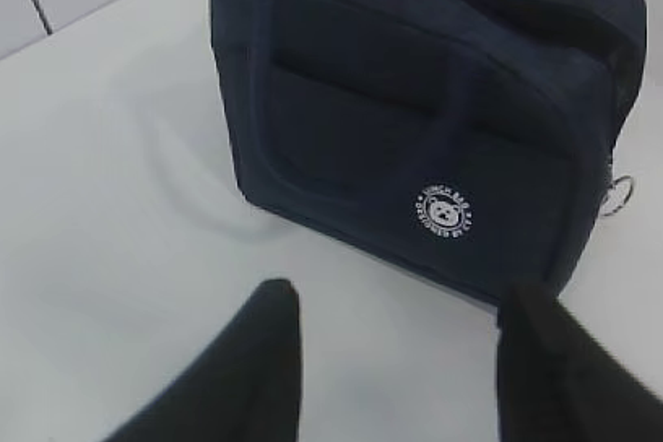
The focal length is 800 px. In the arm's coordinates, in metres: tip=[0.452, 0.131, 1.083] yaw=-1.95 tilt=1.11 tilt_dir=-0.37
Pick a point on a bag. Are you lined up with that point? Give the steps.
Bag: at (418, 85)
Spot straight below the gripper: below the image
Offset right in the image ≈ 0.010 m
Offset up in the image ≈ 0.208 m
Image right, in the arm's axes = (cos(yaw), sin(yaw)) = (cos(-1.95), sin(-1.95)) = (-0.370, -0.929)
Image up, in the arm's axes = (-sin(yaw), cos(yaw)) = (0.929, -0.370)
Move = offset right × image right + offset up × image up = 0.010 × (-0.370, -0.929) + 0.208 × (0.929, -0.370) = (0.190, -0.086) m
New position = tip + move = (0.452, 0.131) + (0.190, -0.086) = (0.642, 0.045) m
Distance to move = √(0.190² + (-0.086)²) = 0.209 m
Lined up (within 0.02 m)? 0.209 ≥ 0.02, so no
